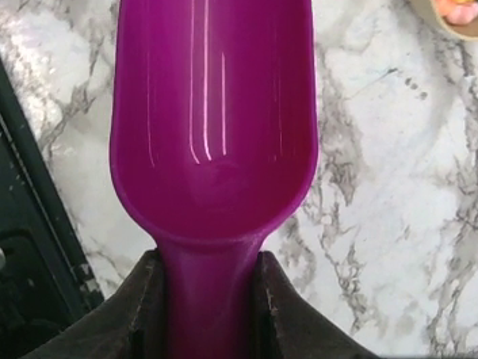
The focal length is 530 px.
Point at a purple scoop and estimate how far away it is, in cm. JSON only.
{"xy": [213, 148], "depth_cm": 15.4}
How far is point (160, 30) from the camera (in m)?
0.162
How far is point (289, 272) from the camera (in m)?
0.450
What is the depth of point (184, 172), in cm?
15.0
